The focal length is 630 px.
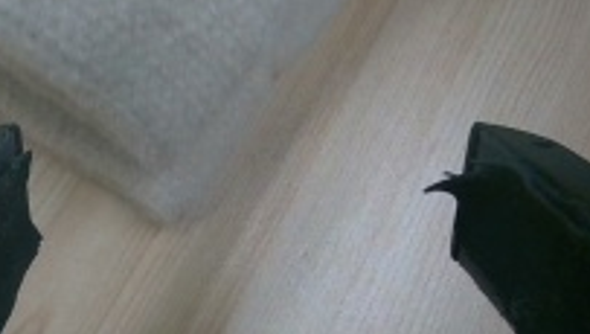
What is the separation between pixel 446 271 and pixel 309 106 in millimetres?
60

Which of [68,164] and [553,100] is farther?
[553,100]

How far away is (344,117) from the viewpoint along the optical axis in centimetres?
18.9

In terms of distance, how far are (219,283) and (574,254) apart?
98 millimetres

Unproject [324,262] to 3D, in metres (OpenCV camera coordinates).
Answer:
(0.007, 0.026, 0.173)

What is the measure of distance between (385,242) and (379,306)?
0.058 ft

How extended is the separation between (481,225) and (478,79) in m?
0.111

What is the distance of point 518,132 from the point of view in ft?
0.344

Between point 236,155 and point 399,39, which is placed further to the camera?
point 399,39

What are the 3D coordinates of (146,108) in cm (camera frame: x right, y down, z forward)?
(-3.3, -1.3, 13.7)

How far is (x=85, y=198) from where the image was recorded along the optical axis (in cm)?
15.9

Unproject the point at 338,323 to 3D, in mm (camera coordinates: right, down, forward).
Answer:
(11, 42, 169)

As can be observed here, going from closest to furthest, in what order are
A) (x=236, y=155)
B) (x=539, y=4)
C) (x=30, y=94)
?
1. (x=30, y=94)
2. (x=236, y=155)
3. (x=539, y=4)

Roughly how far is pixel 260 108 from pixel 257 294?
0.051 meters

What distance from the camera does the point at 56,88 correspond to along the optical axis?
0.128 metres

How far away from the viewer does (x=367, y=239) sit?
0.179m

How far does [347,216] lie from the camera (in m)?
0.180

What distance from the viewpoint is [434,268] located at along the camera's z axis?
0.183m

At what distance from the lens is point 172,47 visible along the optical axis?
137mm

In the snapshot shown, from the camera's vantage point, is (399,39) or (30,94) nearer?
(30,94)

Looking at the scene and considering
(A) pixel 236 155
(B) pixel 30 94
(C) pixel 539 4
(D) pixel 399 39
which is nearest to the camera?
(B) pixel 30 94

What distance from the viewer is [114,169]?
0.495ft
